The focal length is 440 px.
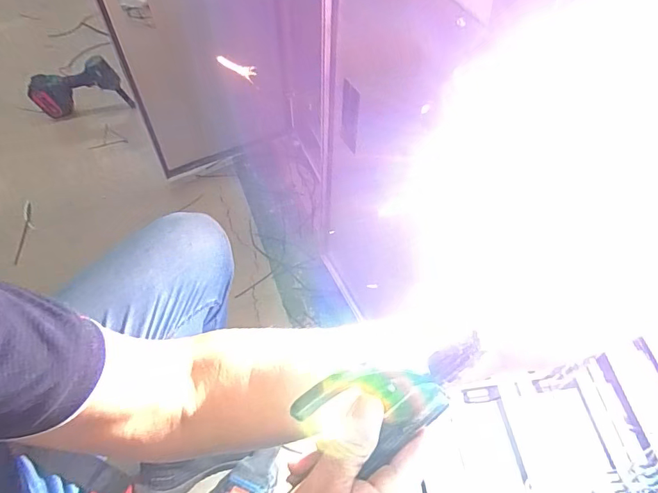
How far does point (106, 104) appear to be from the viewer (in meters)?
1.537

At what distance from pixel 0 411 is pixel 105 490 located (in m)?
0.376

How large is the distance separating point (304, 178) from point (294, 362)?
1079mm

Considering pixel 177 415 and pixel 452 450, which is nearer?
pixel 177 415

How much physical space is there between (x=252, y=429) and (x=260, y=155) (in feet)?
3.889

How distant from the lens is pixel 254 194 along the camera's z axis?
53.29 inches

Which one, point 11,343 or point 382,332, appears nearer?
point 11,343

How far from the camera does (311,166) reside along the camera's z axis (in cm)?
140.5

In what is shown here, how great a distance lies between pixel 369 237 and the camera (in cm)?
119.8

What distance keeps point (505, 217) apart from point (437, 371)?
78.3cm

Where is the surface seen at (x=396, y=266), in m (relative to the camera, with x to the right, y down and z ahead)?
(0.182, 0.052, 1.171)

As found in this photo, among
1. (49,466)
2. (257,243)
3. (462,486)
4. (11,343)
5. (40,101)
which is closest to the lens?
(11,343)

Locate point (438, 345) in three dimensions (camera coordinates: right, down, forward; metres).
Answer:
(0.263, 0.236, 1.034)

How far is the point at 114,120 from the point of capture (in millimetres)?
1525

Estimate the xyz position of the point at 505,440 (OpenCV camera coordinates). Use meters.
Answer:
(0.368, 0.404, 0.892)

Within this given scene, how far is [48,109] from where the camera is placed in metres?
1.455

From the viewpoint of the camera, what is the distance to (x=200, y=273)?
0.570m

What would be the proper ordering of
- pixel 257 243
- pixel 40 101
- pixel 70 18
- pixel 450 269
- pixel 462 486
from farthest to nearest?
1. pixel 70 18
2. pixel 40 101
3. pixel 257 243
4. pixel 450 269
5. pixel 462 486

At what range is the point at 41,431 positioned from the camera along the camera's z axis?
281mm

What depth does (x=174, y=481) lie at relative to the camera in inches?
31.62

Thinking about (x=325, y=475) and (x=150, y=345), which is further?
(x=150, y=345)

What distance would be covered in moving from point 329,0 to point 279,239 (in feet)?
2.261

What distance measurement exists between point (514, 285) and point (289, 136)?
2.871 feet
